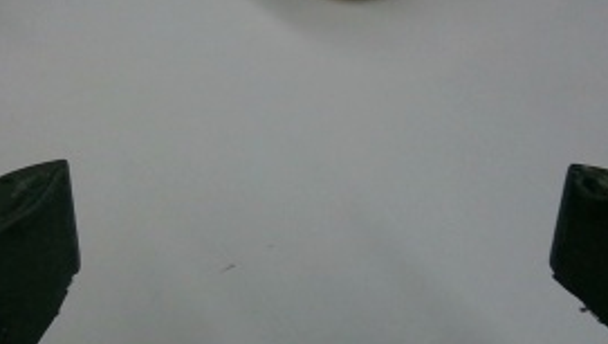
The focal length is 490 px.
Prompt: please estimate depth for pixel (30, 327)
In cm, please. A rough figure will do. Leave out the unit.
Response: 7

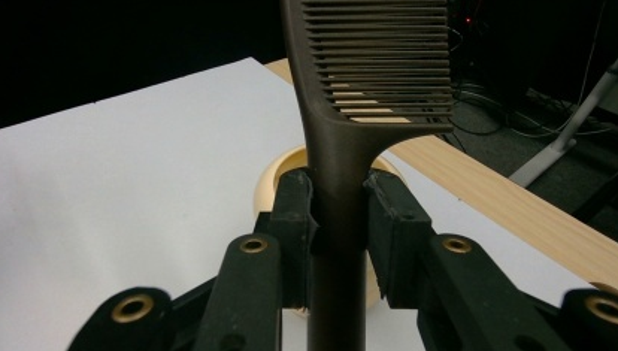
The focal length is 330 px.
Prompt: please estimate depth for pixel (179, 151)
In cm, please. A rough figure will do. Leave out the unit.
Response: 37

